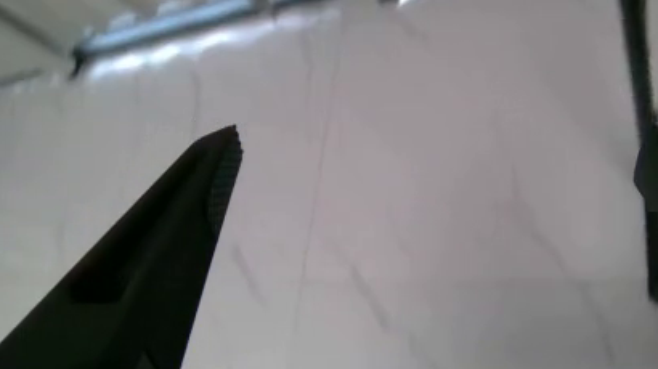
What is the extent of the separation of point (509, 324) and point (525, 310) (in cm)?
4.4

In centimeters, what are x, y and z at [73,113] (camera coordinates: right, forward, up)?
(-97.8, 214.2, 28.0)

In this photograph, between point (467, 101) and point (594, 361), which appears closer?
point (594, 361)

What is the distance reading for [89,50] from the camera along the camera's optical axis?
7.104ft

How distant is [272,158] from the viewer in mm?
1536

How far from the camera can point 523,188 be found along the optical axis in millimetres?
1119

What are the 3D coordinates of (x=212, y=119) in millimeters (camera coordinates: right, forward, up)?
(-360, 1701, 207)

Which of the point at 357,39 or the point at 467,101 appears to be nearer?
the point at 467,101

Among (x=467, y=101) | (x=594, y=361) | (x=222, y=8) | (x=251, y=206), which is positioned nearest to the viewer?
(x=594, y=361)

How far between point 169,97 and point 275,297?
0.891 m

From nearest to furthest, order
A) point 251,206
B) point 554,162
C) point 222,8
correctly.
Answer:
point 554,162 < point 251,206 < point 222,8

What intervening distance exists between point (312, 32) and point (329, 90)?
0.791 ft

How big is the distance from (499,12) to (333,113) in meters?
0.532

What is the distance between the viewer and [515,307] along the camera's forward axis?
104.5cm

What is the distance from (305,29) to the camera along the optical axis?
1.655 m

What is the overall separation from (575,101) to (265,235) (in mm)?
858

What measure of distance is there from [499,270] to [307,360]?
19.49 inches

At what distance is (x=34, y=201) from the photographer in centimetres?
205.3

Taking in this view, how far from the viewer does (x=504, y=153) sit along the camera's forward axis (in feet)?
3.846

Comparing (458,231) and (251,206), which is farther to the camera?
(251,206)

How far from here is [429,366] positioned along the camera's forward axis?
1096 mm

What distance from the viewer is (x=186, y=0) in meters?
1.840

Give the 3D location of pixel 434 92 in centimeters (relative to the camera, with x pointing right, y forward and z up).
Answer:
(27.7, 133.1, 24.1)
